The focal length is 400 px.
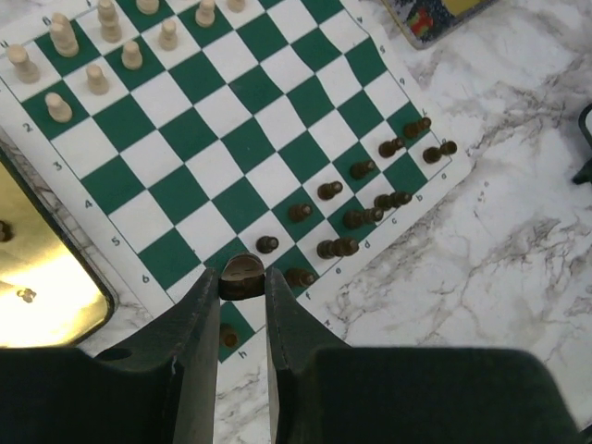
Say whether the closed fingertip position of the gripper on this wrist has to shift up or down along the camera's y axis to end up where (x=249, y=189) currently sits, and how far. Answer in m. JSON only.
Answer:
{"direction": "up", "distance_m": 0.049}

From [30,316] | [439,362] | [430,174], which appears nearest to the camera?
[439,362]

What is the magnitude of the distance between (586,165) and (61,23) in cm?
53.7

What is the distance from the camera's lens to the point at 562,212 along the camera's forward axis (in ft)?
1.512

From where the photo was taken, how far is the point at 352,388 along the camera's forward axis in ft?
0.106

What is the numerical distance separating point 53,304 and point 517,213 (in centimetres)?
44.7

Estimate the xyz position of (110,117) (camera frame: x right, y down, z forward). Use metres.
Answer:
(-0.150, -0.084, 0.312)

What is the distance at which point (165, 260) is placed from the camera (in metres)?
0.313

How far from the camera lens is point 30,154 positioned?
289 millimetres

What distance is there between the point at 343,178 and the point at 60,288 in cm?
25.4

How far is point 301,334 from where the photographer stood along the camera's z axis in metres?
0.085

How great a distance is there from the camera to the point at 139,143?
0.317m

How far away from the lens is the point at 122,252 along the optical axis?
0.993 ft

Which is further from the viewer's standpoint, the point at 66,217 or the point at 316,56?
the point at 316,56

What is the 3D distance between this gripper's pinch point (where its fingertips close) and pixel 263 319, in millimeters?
197

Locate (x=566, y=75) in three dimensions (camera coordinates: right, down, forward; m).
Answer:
(0.310, -0.169, 0.487)

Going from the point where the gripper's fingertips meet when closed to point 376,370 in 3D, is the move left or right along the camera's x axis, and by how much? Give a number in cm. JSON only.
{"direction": "right", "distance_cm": 2.6}

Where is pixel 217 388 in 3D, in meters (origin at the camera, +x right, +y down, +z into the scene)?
(-0.063, 0.134, 0.317)

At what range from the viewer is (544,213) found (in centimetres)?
45.2

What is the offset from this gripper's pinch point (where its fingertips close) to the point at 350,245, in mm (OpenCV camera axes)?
(60, -2, 164)

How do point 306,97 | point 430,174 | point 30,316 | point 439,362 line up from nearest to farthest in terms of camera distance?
point 439,362, point 30,316, point 306,97, point 430,174

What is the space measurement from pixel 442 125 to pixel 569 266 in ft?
0.690

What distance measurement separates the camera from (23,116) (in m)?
0.291

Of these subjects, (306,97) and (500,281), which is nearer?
(306,97)

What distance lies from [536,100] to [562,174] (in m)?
0.087

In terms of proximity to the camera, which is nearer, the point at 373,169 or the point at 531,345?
the point at 373,169

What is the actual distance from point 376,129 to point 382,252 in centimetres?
11.8
